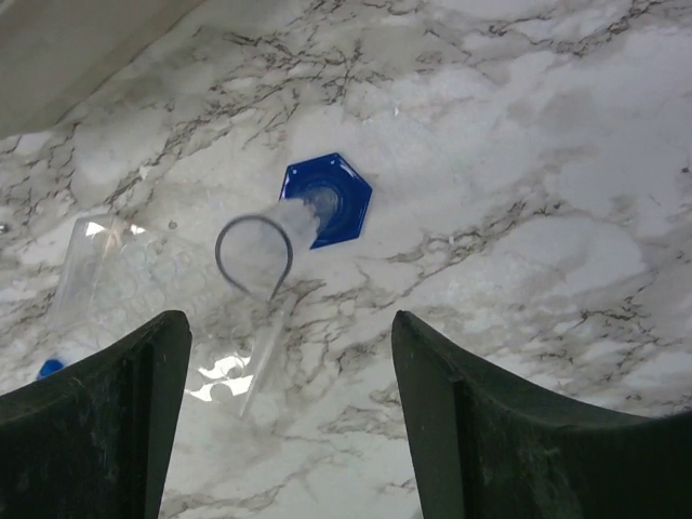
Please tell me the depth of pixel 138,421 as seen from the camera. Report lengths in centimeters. 9.9 cm
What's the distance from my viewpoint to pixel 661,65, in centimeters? 25.7 cm
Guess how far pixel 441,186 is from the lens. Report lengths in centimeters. 27.4 cm
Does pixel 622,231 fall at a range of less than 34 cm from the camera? yes
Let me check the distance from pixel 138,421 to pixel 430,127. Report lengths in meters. 0.222 m
